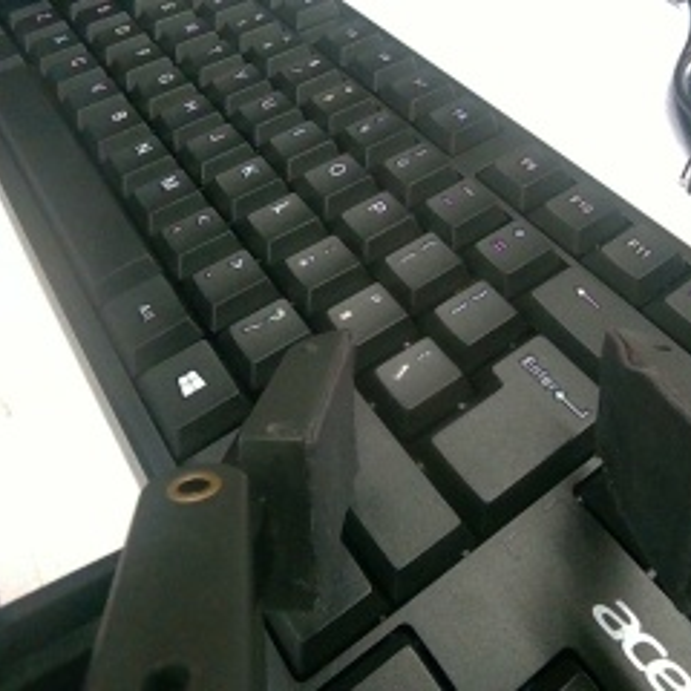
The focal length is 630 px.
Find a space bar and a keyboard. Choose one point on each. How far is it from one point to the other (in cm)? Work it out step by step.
Space bar: pixel (93, 228), depth: about 15.7 cm
Keyboard: pixel (272, 191), depth: about 16.1 cm
Difference in the image plane: about 4.5 cm
Depth difference = 16.1 - 15.7 = 0.4 cm
Total distance = sqrt(difference in the image plane^2 + depth difference^2) = sqrt(4.5^2 + 0.4^2) = 4.5 cm
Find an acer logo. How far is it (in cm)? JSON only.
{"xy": [646, 655], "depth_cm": 10.0}
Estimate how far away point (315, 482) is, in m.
0.073
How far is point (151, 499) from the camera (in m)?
0.066
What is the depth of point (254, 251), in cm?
15.4
